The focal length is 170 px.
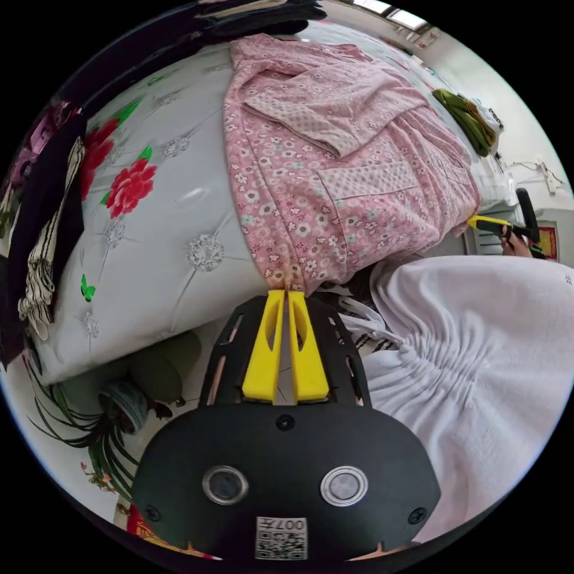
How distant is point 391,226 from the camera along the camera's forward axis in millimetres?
181

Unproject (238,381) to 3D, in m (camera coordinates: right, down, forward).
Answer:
(-0.021, 0.037, 0.063)

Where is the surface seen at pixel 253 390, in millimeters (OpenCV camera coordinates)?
(-14, 39, 60)

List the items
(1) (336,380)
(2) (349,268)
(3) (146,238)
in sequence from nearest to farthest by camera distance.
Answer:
1. (1) (336,380)
2. (3) (146,238)
3. (2) (349,268)

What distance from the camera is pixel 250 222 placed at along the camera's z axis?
157 mm

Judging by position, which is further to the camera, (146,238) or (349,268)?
(349,268)

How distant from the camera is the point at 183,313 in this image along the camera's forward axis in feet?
0.551

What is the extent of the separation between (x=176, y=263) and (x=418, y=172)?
35.5cm

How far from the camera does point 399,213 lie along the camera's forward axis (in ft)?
0.558

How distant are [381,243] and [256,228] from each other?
0.161m

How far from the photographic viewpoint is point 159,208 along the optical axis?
141mm

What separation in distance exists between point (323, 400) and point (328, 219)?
0.546 feet

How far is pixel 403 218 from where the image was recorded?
0.174 m

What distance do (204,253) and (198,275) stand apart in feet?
0.078

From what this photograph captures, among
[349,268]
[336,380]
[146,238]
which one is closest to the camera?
[336,380]

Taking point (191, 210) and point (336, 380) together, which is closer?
point (336, 380)

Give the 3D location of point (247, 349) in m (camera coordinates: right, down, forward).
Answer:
(-0.020, 0.027, 0.077)

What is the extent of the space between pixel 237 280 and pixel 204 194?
0.102 metres

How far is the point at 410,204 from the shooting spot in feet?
0.614

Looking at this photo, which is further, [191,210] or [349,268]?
[349,268]

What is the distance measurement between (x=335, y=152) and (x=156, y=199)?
0.221m

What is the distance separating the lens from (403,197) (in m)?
0.183

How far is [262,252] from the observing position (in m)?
0.166
